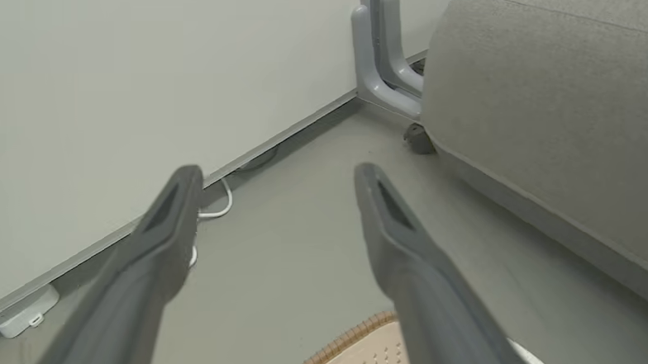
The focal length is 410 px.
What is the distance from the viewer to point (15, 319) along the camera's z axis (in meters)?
0.598

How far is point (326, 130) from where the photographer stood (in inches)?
34.25

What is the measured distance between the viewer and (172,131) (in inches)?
23.70

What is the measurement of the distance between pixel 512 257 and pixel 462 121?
213mm

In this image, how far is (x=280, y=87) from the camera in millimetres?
696

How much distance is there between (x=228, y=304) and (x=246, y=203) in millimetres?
201

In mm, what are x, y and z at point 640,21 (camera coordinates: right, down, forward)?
(279, -141, 359)

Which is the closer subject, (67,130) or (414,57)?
(67,130)

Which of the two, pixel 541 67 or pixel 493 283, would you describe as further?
pixel 493 283

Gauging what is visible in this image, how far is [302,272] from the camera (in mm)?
631

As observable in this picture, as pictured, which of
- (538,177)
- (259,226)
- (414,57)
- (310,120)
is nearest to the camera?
(538,177)

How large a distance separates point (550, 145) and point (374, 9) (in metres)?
0.440

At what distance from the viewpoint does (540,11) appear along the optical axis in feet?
1.373

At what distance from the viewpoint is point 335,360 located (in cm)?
39.1

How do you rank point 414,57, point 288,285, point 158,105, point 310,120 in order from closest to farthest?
point 158,105
point 288,285
point 310,120
point 414,57

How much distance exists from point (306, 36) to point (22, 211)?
1.658 ft

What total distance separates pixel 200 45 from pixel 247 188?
11.91 inches

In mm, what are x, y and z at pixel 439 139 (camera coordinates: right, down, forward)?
(169, -63, 607)

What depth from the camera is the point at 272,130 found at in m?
0.734

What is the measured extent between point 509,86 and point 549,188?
5.01 inches

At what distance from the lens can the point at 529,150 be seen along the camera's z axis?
0.478 meters

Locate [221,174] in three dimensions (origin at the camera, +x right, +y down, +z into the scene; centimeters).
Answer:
(-18.0, -1.4, 70.8)

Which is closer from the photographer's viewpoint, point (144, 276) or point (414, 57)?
point (144, 276)
